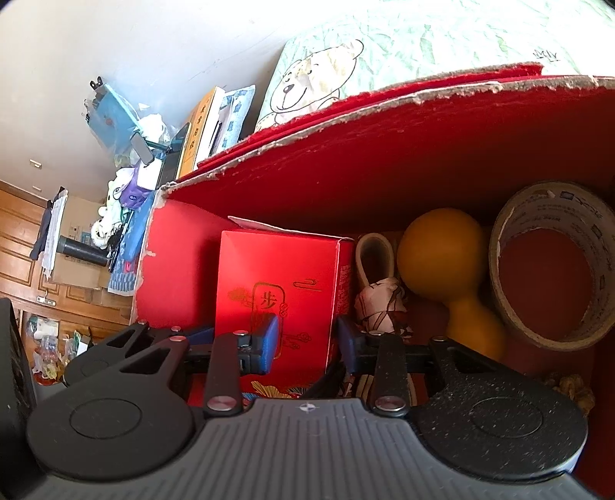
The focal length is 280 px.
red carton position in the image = (277, 277)
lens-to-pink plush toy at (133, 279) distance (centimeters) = no pink plush toy visible
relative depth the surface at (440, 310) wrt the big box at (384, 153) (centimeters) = 4.9
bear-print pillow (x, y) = (307, 89)
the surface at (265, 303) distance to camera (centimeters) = 15.1
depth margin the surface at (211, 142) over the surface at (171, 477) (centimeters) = 43.6
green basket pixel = no green basket visible
